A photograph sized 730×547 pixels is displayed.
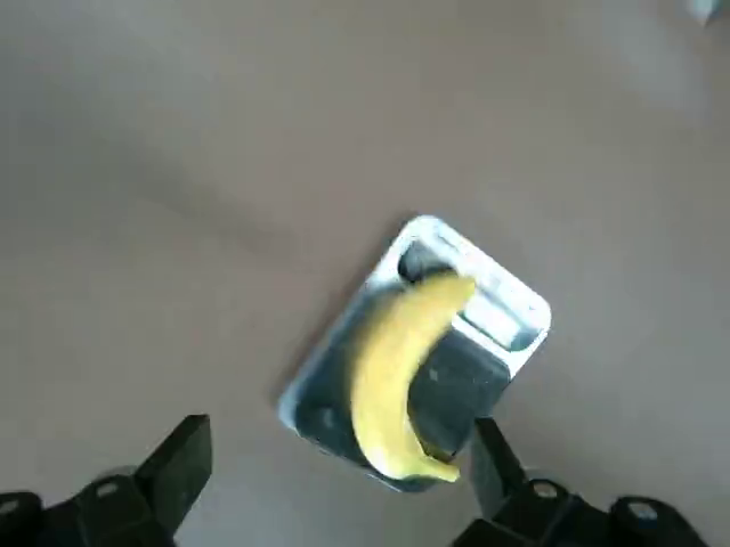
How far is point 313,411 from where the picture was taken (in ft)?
1.188

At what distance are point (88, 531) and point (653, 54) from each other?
1.433ft

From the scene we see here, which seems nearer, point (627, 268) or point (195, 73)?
point (195, 73)

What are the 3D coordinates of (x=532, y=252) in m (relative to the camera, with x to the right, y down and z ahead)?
(0.136, -0.023, 0.364)

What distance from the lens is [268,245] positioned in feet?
1.122

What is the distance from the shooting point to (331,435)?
0.366 m

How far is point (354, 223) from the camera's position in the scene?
13.57 inches

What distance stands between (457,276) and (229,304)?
18.1cm

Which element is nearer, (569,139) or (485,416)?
(569,139)

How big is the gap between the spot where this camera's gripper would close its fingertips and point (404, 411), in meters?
0.191

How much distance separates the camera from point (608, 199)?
1.184ft

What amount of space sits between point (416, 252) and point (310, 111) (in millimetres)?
132

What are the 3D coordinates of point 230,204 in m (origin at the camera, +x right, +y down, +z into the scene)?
(-0.102, -0.057, 0.333)

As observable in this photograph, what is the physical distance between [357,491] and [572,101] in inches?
14.70

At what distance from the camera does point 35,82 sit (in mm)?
303

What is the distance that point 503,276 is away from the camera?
35.7 cm

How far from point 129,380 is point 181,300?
8.0cm

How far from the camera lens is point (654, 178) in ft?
1.183

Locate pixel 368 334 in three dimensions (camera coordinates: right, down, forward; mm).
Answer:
(2, 43, 348)

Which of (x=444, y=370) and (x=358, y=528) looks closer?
(x=444, y=370)

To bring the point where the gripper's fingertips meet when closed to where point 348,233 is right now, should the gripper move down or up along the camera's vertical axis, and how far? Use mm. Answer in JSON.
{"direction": "up", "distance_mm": 87}

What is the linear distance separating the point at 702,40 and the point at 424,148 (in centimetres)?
23.2

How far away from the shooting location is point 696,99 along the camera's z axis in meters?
0.350

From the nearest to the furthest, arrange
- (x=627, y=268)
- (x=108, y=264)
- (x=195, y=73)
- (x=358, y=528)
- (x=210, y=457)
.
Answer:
(x=210, y=457)
(x=195, y=73)
(x=108, y=264)
(x=627, y=268)
(x=358, y=528)

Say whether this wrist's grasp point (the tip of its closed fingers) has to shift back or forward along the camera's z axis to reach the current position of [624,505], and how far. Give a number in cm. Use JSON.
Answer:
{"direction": "back", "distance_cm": 6.5}

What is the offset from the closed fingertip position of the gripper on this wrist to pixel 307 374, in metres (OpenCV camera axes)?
(-0.040, 0.026, 0.204)

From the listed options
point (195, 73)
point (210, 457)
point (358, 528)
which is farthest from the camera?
point (358, 528)
